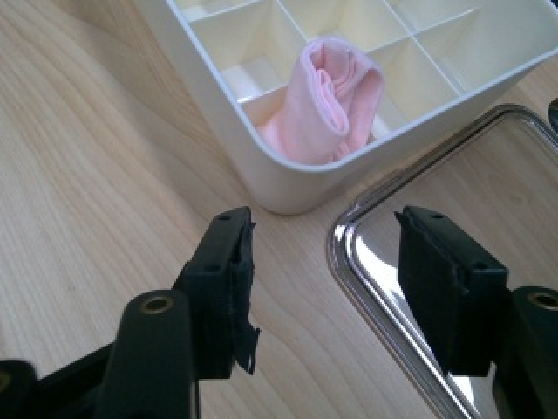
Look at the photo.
Please estimate how far the spot at pixel 257,315 lies from the spot at pixel 222,370. Use cm. Leave out the unit.
13.1

I'd like the distance from the camera to the spot at pixel 222,370. Use cm. Leave out the unit.
7.6

Which is closer to the camera if you compare the spot at pixel 142,35 and the spot at pixel 257,315?
spot at pixel 257,315

Depth of the spot at pixel 34,135 from the viewer? Use cm. Leave out the unit.
22.3

need distance the spot at pixel 34,135 to the spot at pixel 351,241
Use cm. Leave out the unit.
19.4

